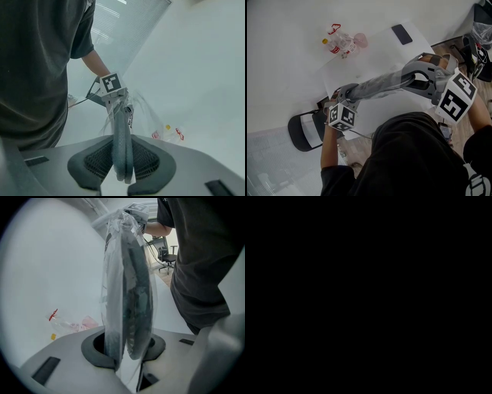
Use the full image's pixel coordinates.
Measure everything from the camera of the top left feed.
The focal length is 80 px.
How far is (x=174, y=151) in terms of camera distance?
0.196ft

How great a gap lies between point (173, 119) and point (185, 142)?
155 millimetres

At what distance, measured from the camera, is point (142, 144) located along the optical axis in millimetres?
78

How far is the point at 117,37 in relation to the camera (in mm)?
1028

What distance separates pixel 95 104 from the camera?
60.7cm

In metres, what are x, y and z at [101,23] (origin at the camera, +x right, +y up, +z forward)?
(-0.318, 1.120, 0.917)

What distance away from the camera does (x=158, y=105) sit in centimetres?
61.1

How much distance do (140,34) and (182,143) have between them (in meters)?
1.363

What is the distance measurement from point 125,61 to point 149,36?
544 mm

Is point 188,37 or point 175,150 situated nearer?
point 175,150

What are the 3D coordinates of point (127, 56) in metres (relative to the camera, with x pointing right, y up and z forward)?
(0.073, 0.653, 1.161)

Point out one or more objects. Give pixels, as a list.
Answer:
- footwear (121,141)

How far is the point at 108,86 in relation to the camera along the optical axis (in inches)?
9.99

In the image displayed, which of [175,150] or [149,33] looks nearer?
[175,150]

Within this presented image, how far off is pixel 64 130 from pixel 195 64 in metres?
0.886

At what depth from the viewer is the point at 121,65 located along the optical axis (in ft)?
4.051

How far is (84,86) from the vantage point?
1423 millimetres
